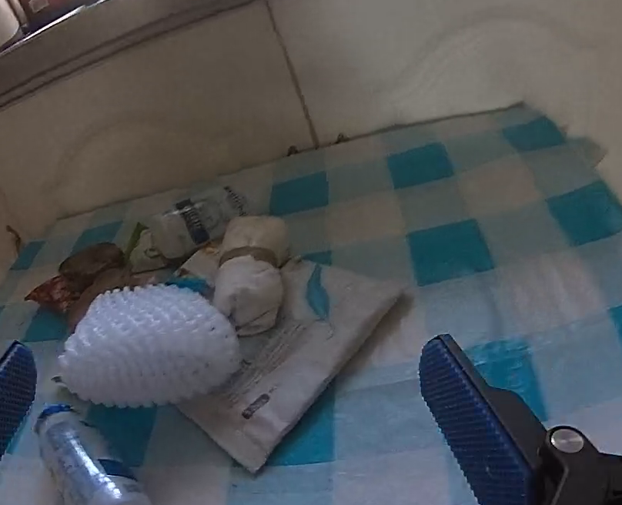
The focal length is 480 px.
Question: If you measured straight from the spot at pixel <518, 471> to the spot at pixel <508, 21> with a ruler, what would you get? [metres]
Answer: 0.438 m

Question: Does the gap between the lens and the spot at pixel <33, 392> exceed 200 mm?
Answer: nope

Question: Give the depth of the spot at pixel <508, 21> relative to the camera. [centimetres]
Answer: 39.0 cm

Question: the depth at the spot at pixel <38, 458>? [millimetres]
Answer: 258 mm

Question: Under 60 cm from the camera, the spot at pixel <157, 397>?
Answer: yep

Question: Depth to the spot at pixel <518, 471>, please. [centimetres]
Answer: 7.1 cm

